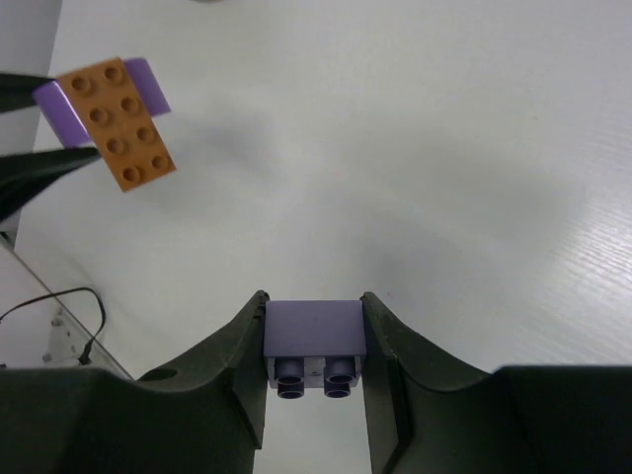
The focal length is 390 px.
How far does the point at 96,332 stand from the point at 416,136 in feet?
1.52

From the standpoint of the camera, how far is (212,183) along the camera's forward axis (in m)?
0.39

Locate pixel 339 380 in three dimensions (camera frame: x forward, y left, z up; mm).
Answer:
(121, -7, -44)

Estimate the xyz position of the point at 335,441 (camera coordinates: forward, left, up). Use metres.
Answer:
(0.330, -0.016, -0.174)

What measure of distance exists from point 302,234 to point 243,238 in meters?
0.07

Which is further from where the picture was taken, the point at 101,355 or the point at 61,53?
the point at 61,53

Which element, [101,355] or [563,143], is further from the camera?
[101,355]

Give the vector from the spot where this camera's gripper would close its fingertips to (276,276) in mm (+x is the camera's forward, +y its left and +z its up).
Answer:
(205, 34, -11)

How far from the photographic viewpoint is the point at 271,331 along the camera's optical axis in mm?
120

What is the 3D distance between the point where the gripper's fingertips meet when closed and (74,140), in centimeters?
15.7

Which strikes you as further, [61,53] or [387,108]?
[61,53]

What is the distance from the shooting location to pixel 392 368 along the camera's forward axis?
78mm

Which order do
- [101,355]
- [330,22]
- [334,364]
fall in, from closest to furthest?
[334,364], [330,22], [101,355]

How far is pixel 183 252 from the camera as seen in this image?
415 mm

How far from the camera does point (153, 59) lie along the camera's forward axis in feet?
1.41

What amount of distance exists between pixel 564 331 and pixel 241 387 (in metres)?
0.24

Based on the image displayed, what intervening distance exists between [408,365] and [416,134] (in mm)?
240

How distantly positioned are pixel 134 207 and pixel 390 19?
342mm

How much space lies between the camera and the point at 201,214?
399 mm

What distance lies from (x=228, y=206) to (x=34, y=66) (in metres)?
0.47

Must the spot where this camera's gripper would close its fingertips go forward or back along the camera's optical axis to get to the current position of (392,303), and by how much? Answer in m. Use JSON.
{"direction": "forward", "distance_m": 0.151}

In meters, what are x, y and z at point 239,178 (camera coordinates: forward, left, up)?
(0.372, 0.075, 0.059)

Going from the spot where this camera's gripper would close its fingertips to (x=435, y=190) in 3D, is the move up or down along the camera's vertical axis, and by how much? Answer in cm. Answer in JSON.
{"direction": "up", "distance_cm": 5.9}

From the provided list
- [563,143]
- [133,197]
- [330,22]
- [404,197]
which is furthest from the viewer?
[133,197]

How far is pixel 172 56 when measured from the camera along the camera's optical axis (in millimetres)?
414

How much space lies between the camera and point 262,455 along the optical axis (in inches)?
14.61

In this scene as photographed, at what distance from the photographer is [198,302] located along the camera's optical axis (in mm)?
405
